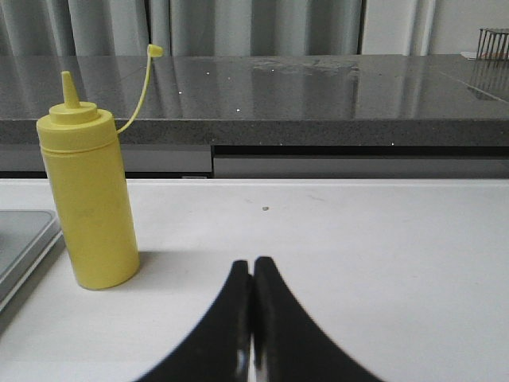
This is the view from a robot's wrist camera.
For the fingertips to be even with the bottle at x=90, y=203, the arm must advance 21 centimetres.
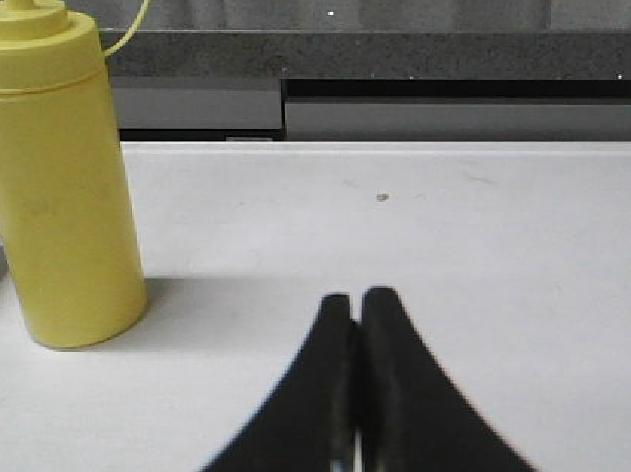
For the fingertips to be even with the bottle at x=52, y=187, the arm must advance 21 centimetres.
